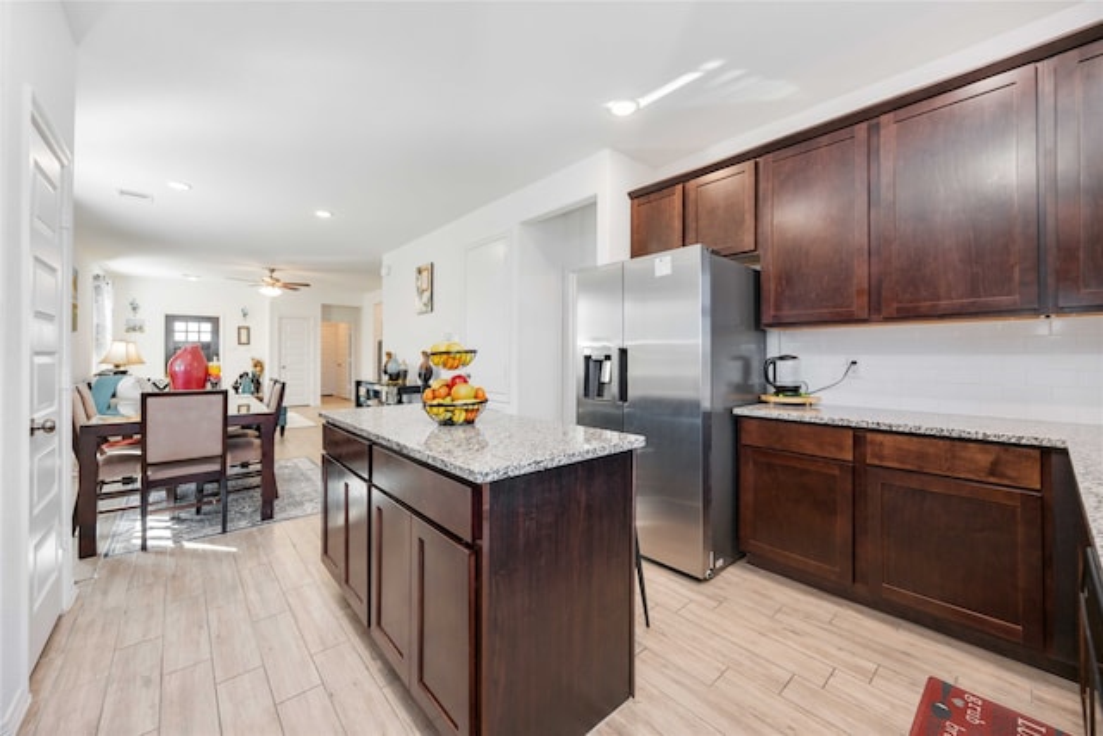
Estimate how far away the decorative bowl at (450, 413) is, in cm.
180.6
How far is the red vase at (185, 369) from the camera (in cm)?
318.4
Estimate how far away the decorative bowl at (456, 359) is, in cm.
194.4
